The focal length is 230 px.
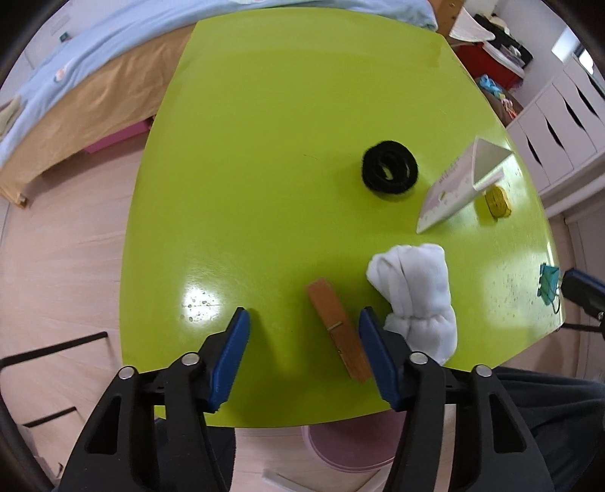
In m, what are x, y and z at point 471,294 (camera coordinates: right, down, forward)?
(0.120, 0.027, 0.136)

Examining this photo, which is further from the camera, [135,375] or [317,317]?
[317,317]

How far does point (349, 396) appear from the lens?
11.7cm

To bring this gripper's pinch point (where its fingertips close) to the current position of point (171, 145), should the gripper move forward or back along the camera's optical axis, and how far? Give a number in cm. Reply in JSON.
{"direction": "forward", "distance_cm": 2.4}

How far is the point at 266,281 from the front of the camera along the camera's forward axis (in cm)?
13.2

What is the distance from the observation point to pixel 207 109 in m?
0.164

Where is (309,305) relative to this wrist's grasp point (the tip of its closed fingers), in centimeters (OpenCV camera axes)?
(0.3, -0.7, -0.1)

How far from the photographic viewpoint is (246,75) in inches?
7.01

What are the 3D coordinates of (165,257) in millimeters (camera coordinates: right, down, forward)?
(-91, 1, 132)

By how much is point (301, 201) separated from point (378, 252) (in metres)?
0.058

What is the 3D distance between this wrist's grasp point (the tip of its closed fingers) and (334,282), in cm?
2.6

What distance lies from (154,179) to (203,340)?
125mm

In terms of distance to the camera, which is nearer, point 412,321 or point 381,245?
point 412,321

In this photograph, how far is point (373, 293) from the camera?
13.3 cm

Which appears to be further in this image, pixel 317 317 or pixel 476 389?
pixel 317 317

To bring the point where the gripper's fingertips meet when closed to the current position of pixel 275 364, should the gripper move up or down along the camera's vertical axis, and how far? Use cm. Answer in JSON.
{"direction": "down", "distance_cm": 2.6}

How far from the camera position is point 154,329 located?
121mm

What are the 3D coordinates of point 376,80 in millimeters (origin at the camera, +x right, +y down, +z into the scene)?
(76, -187, 186)

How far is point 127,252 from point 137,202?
0.131 ft

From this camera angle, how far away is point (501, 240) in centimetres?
14.9

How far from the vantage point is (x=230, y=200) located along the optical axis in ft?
0.469

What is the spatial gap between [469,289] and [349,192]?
0.365ft

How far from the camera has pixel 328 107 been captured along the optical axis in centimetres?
16.8

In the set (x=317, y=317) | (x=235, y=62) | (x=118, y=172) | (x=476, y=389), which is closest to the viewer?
(x=476, y=389)

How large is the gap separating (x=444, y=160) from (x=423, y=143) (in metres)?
0.024

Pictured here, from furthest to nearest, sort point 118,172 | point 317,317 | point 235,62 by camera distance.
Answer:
point 118,172 > point 235,62 > point 317,317

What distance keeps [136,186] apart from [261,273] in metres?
0.132
